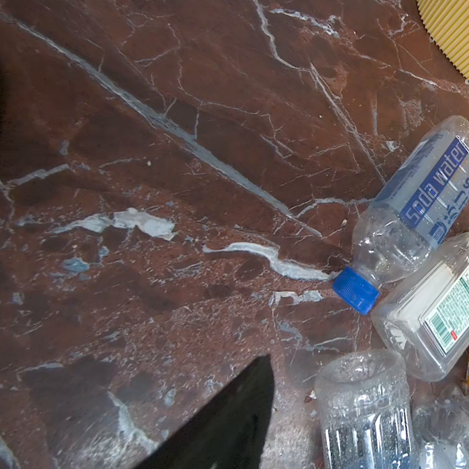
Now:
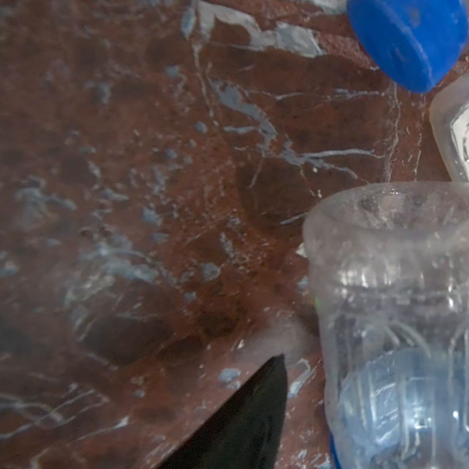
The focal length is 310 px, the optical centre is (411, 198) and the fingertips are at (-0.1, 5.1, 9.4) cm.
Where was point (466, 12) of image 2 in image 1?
[373, 287]
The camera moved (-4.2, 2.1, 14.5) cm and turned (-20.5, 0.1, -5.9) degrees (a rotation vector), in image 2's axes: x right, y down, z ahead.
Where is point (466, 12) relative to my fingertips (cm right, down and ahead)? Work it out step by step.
Match in image 1: (373, 287)
Lens distortion: small, but non-square pixels can throw off triangulation
Depth by eye ≈ 8.1 cm
Right of the camera ≈ 1.4 cm
Down from the camera ≈ -4.6 cm
Offset = (right, down, depth) − fingertips = (1.4, -4.6, 8.1) − (-0.1, 5.1, 9.4) = (1.5, -9.7, -1.3) cm
Between the fingers? no
